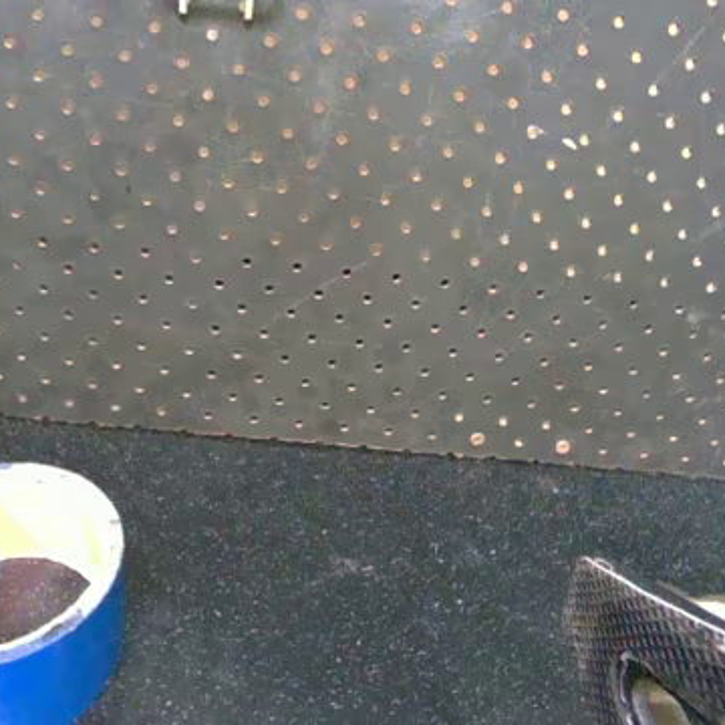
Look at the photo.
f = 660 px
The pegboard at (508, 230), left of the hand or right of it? From what I can see, right.
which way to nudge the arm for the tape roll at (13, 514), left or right Left, no doubt.
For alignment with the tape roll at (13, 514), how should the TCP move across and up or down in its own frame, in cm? You'd move 10.9 cm left and 11.0 cm down.
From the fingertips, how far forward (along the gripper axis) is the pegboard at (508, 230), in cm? Estimated 25.1 cm.
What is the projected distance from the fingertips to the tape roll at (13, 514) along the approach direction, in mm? The tape roll at (13, 514): 138 mm.
